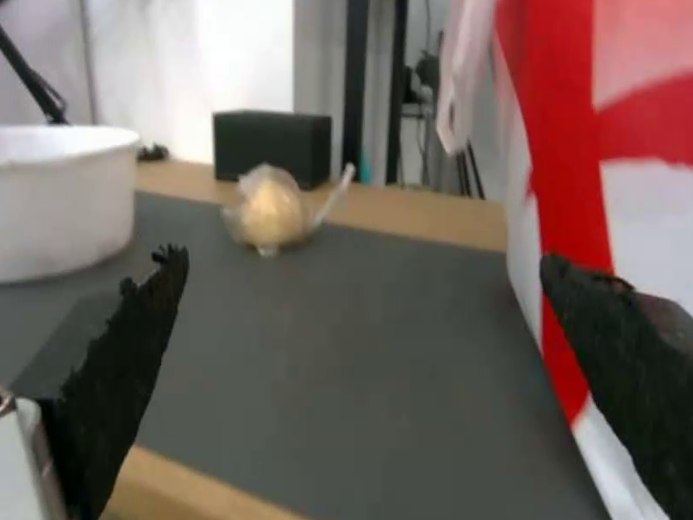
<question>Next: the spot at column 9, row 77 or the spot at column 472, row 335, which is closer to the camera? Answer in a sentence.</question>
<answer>Looking at the spot at column 9, row 77 and the spot at column 472, row 335, the camera sits closer to the spot at column 472, row 335.</answer>
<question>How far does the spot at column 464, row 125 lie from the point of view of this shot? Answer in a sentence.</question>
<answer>Seen from the camera, the spot at column 464, row 125 lies at a depth of 0.286 meters.</answer>
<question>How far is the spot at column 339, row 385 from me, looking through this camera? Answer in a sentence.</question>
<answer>Measured from the camera, the spot at column 339, row 385 is 0.310 meters away.</answer>
